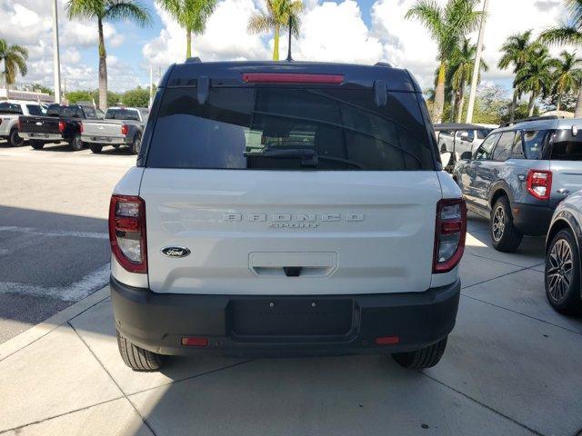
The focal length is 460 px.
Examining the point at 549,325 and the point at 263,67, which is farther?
the point at 549,325

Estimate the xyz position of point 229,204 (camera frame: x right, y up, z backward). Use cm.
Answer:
(-30, 6, -221)

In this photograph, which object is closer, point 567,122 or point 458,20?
point 567,122

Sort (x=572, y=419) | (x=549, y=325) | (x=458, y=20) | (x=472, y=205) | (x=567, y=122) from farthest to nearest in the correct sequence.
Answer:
(x=458, y=20) → (x=472, y=205) → (x=567, y=122) → (x=549, y=325) → (x=572, y=419)

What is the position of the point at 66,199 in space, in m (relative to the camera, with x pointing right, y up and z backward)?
(-4.42, 0.37, -9.00)

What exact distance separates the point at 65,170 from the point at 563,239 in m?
12.9

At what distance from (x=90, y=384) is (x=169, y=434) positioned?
784 millimetres

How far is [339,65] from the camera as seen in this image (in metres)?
2.58

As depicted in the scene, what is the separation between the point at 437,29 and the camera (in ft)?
79.9

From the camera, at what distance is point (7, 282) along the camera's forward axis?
4.59m

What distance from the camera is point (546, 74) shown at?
44562 millimetres

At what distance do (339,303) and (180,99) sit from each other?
4.51 feet

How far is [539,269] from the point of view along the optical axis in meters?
5.58

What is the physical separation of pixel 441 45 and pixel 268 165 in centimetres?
2556

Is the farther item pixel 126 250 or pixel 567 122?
pixel 567 122

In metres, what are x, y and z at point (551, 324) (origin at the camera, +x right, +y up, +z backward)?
(2.26, -0.93, -3.96)

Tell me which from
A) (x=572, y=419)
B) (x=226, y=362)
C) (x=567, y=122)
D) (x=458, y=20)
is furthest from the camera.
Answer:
(x=458, y=20)

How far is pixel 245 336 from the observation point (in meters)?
2.29

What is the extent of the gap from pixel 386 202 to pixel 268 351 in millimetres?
968

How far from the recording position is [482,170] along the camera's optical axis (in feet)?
23.2

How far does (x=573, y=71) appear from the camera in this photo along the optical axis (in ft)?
147

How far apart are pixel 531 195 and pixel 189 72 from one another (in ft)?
15.3

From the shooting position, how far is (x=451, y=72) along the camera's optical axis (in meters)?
45.3
